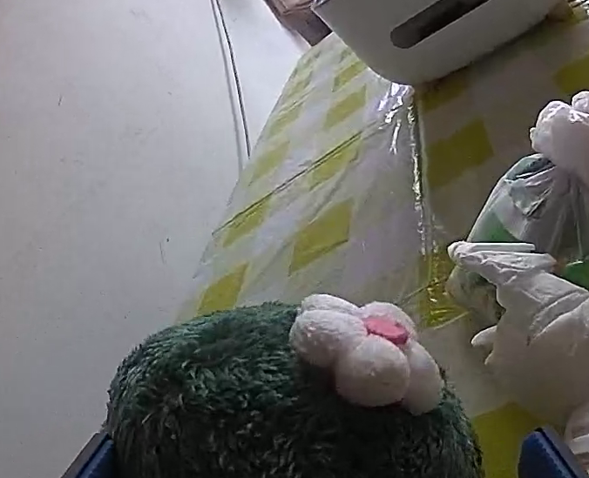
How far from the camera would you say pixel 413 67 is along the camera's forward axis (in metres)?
0.409

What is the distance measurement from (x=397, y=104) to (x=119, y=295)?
1.534 ft

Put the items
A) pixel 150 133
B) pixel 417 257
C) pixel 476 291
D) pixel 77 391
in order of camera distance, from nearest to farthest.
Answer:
pixel 476 291 < pixel 417 257 < pixel 77 391 < pixel 150 133

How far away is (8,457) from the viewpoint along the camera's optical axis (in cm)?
50.5

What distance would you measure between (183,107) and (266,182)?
20.29 inches

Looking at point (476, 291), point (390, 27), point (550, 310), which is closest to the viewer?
point (550, 310)

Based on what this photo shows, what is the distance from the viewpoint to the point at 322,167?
0.494 meters

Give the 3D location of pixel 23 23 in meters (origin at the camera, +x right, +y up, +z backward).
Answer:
(-0.471, 0.382, -0.796)

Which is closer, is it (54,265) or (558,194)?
(558,194)

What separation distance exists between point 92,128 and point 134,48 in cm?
25.9

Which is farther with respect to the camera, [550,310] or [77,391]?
[77,391]

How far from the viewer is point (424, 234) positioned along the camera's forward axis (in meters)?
0.301

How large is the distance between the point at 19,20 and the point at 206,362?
0.925 metres

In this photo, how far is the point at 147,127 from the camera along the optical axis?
921 mm

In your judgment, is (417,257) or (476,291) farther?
(417,257)

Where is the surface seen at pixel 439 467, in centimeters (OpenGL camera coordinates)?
(2.8, -4.5, -9.6)

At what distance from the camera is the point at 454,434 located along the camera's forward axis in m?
0.102

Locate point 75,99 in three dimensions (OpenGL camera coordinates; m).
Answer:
(-0.363, 0.236, -0.819)

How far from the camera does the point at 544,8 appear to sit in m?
0.351

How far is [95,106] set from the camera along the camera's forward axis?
84.7 cm

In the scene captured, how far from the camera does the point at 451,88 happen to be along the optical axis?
0.411 meters

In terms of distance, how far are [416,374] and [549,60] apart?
31.8cm

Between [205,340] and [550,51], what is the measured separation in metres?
0.345
